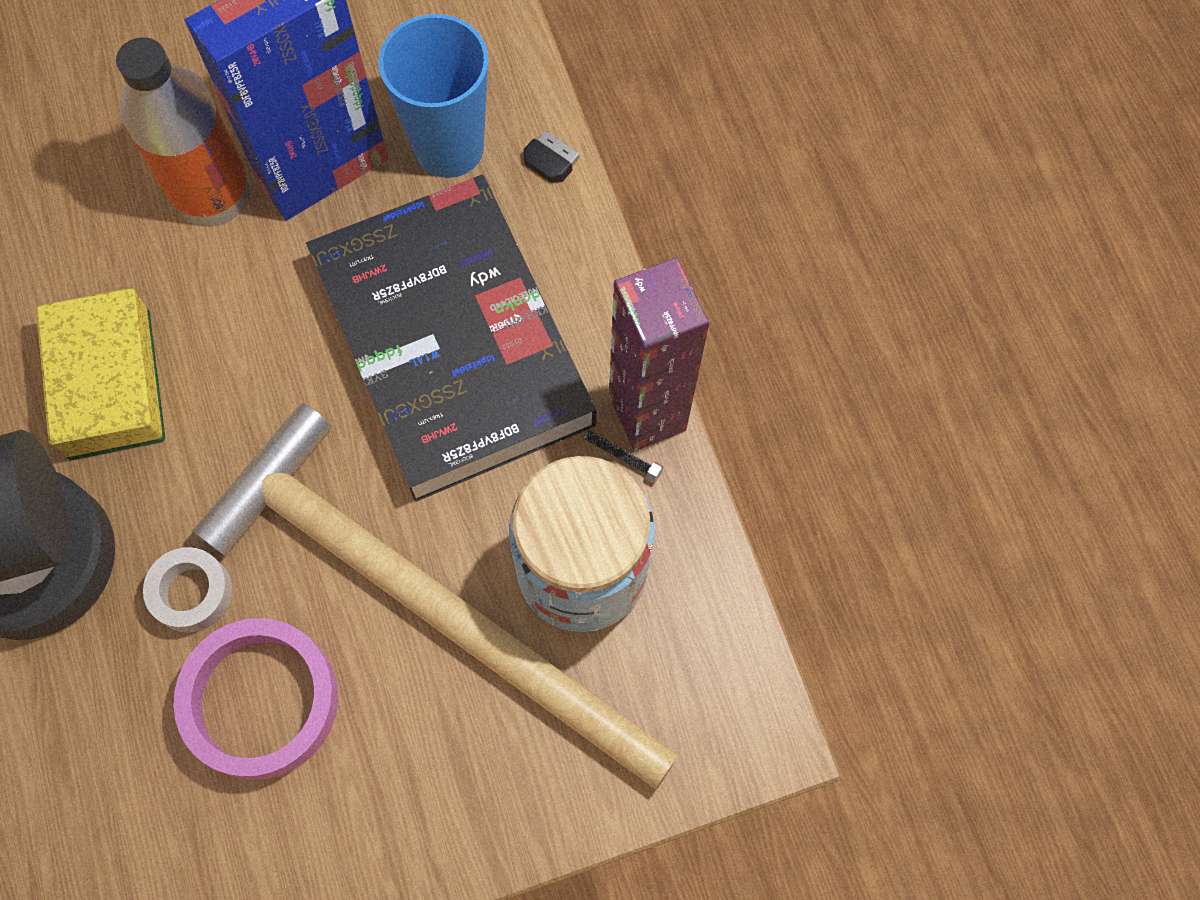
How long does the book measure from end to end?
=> 19.7 cm.
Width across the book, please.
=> 13.3 cm.
